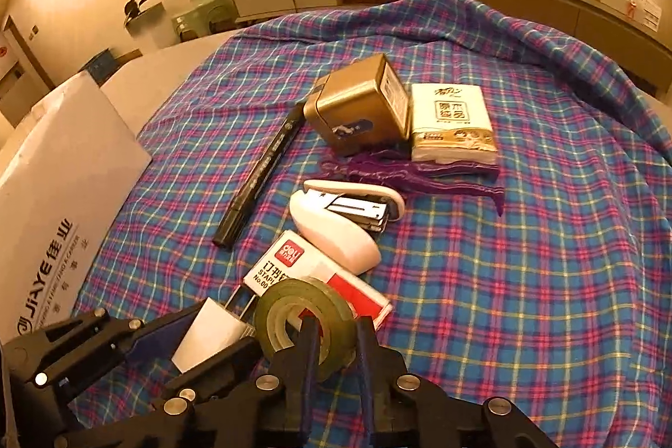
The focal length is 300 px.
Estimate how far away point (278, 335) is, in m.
0.132
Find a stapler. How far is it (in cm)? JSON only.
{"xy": [339, 216], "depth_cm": 15.4}
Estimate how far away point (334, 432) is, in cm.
12.3
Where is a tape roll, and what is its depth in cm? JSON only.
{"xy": [282, 304], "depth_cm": 13.0}
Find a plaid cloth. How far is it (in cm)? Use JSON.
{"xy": [581, 306], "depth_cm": 12.3}
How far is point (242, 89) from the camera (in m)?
0.276
